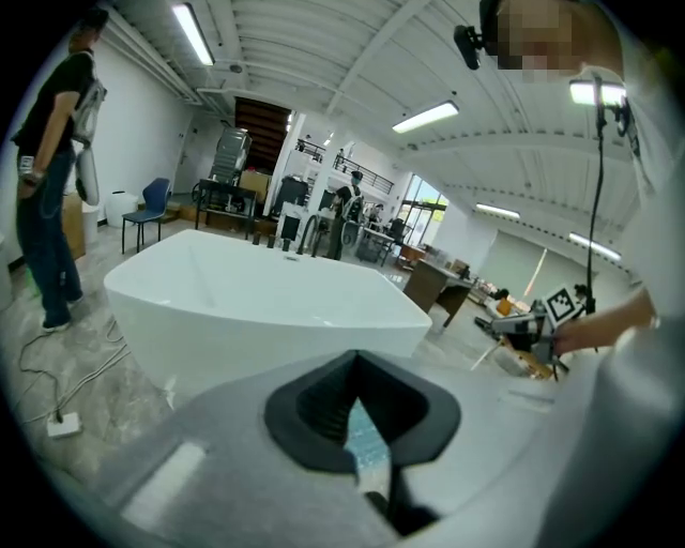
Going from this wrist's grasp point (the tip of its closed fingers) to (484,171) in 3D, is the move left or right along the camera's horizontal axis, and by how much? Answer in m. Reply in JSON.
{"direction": "right", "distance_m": 2.780}

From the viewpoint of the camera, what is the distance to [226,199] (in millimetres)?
2489

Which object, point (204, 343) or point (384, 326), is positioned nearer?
point (204, 343)

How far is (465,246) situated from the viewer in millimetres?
5130

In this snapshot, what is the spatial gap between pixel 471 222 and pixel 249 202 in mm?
6903

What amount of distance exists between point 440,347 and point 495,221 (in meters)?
5.447

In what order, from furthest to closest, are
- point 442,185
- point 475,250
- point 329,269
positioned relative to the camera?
1. point 475,250
2. point 442,185
3. point 329,269

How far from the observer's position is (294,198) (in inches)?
123.02

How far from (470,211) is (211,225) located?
7472 millimetres

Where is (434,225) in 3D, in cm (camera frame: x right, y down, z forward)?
(304.1, -170.1, 527.6)

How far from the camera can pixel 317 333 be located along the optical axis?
52.7 centimetres

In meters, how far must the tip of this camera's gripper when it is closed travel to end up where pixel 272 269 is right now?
0.885

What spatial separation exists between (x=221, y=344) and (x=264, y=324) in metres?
0.179

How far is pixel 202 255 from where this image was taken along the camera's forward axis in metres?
0.667

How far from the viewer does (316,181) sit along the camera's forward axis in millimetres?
2926

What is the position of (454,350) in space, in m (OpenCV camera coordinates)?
(1.266, 0.938, 1.633)

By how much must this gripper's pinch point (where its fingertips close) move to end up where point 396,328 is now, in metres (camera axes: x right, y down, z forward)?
(0.202, 0.191, 0.566)

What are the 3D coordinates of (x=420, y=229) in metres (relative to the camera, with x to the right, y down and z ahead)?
(2.677, -1.629, 5.692)

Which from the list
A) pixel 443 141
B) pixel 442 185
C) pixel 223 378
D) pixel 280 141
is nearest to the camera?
pixel 223 378

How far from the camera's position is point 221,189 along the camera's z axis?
205.7 centimetres

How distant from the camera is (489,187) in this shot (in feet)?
9.426

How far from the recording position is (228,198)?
2.474 m

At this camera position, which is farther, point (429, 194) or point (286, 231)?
point (429, 194)

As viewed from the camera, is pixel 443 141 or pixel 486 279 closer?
pixel 443 141

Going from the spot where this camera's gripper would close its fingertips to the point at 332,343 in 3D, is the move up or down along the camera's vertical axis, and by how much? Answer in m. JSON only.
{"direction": "down", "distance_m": 0.210}

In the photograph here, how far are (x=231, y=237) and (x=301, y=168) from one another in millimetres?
3086

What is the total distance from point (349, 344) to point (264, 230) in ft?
10.278
